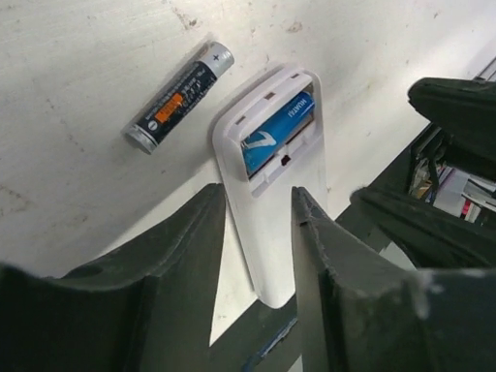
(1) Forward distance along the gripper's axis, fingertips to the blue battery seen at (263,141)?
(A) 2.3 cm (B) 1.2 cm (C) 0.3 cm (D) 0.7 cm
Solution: A
